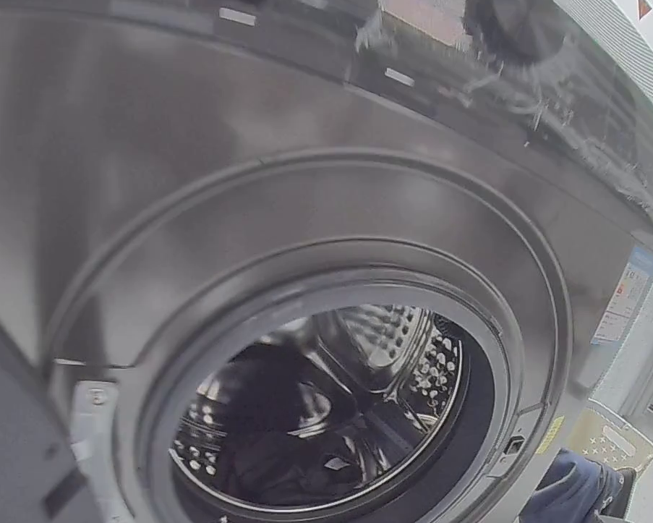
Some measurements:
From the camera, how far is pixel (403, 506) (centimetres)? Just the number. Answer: 35
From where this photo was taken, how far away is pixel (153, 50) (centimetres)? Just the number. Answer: 15
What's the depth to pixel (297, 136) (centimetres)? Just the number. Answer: 18
